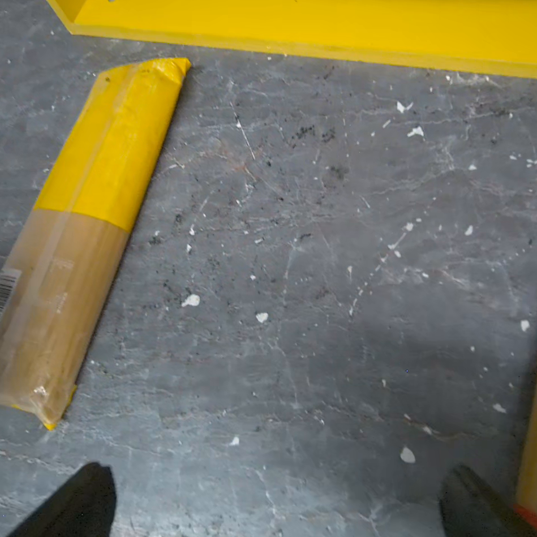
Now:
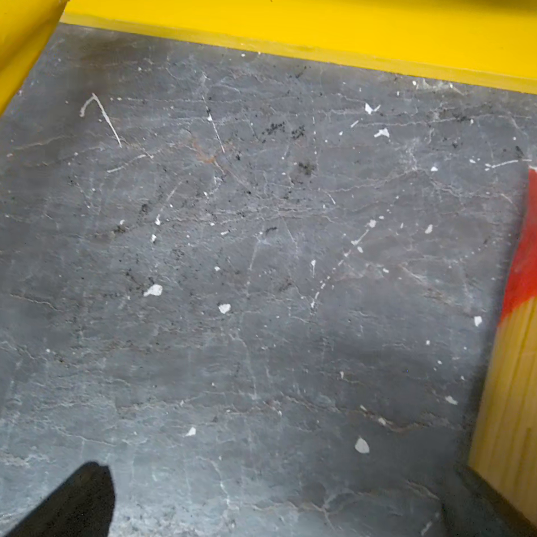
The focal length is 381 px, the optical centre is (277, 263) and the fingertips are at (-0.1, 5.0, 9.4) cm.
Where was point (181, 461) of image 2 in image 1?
[226, 470]
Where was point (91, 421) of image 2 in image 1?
[137, 431]
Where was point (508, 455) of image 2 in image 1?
out of view
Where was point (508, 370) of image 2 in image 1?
out of view
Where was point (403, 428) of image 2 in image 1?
[450, 437]
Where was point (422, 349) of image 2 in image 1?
[467, 356]
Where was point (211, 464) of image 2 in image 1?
[255, 474]
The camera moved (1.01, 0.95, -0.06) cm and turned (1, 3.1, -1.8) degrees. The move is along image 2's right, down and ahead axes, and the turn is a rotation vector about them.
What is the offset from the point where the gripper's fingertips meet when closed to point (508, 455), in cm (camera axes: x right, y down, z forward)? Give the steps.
Same point in image 1: out of view, so can't triangulate
Estimated depth ~ 18.1 cm
Right of the camera ~ 11.1 cm
Down from the camera ~ 8.6 cm
From the fingertips = (right, down, depth) - fingertips = (11.1, 8.6, 18.1) - (-0.1, 5.0, 9.4) = (11.2, 3.6, 8.7) cm
Between the fingers? no
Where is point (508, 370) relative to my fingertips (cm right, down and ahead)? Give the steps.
Same point in image 1: out of view, so can't triangulate
Estimated depth ~ 19.8 cm
Right of the camera ~ 12.1 cm
Down from the camera ~ 5.3 cm
From the fingertips = (right, down, depth) - fingertips = (12.1, 5.3, 19.8) - (-0.1, 5.0, 9.4) = (12.2, 0.3, 10.4) cm
Between the fingers? no
